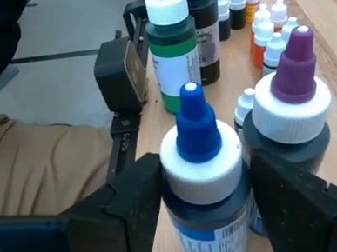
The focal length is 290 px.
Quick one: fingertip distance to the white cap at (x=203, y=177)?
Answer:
2.2 cm
